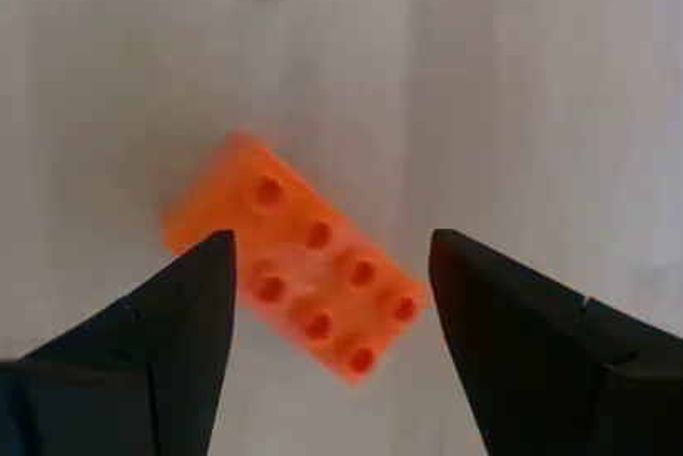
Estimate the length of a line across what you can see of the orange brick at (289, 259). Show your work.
Real span ≈ 5.9 cm
Opposite edges: (195, 179), (390, 344)
Apparent span = √((390 - 195)² + (344 - 179)²) = 255 px
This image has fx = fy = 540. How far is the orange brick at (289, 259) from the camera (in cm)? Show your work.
Distance = focal length · real span / apparent span = 540 · 5.9 / 255 = 12.5 cm
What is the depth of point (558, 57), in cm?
15.2
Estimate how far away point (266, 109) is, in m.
0.128
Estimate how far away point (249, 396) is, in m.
0.142
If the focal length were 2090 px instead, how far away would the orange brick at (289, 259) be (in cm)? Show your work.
Distance = focal length · real span / apparent span = 2090 · 5.9 / 255 = 48.4 cm
